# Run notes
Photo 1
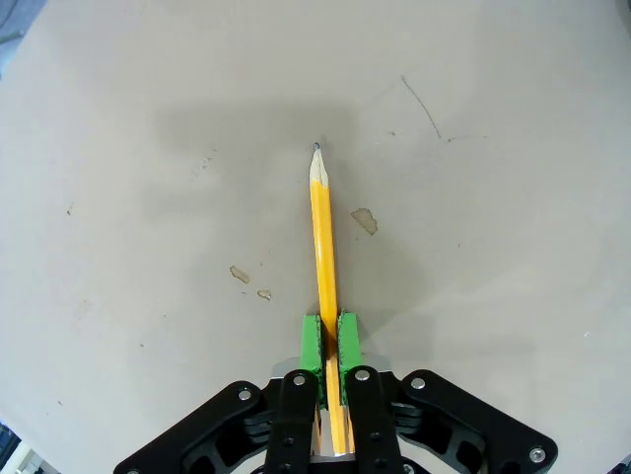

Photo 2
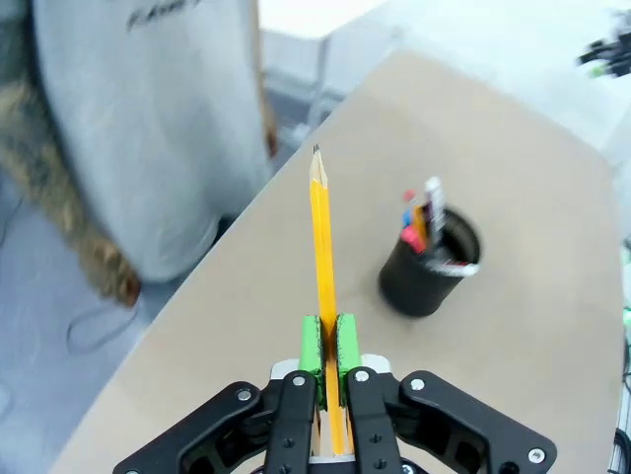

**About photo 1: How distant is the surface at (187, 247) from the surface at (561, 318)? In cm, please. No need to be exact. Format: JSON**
{"result_cm": 19}

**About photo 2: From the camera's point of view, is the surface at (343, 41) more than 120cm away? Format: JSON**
{"result": true}

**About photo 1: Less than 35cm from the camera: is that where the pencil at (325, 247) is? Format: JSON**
{"result": true}

